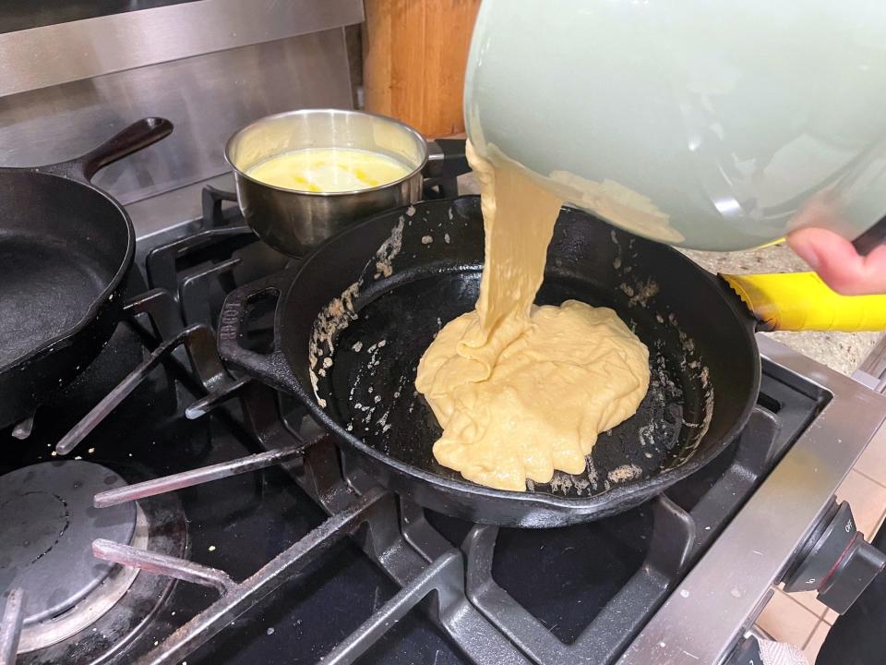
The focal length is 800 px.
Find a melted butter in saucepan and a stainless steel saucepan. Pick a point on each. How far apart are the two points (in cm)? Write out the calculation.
Melted butter in saucepan: at (329, 170), depth ≈ 64.8 cm
Stainless steel saucepan: at (325, 209), depth ≈ 56.1 cm
Offset across the image ≈ 4.6 cm
Depth offset = 64.8 − 56.1 = 8.7 cm
Total distance = √(offset across the image² + depth offset²) = √(4.6² + 8.7²) = 9.8 cm
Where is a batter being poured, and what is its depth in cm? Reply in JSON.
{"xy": [526, 356], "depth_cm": 56.4}
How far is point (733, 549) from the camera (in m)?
0.439
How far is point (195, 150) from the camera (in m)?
0.677
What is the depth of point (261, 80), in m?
0.677
